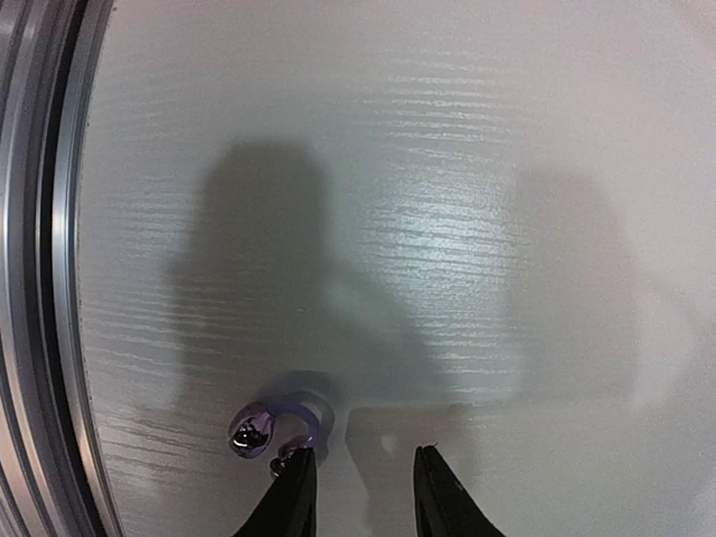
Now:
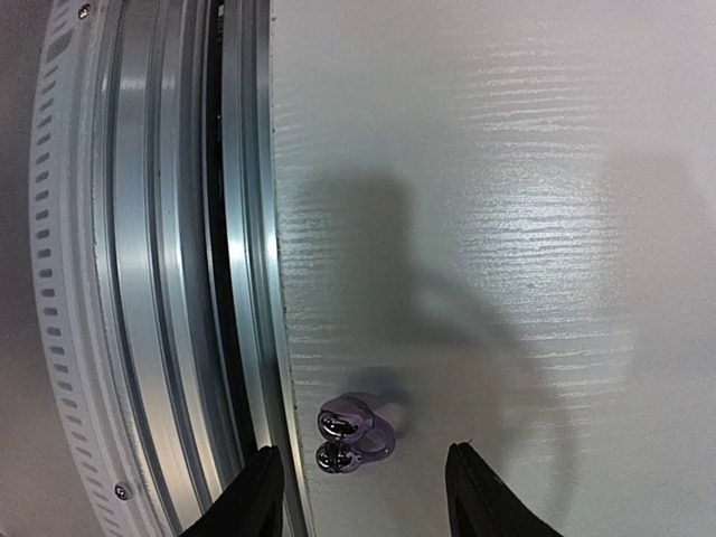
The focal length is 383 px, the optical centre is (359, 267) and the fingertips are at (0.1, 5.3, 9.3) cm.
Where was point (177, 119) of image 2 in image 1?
[26, 73]
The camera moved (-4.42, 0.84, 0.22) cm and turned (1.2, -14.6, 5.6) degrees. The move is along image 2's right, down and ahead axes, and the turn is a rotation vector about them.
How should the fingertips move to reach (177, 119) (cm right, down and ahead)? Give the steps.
Match in image 1: (26, 73)
Lens distortion: too large to triangulate
Depth ~ 13.8 cm
Right of the camera ~ -7.6 cm
Down from the camera ~ -6.1 cm
Offset = (right, down, depth) - fingertips = (-7.6, -6.1, 13.8) - (0.1, 5.3, 9.3) = (-7.7, -11.4, 4.5) cm
Between the fingers? no
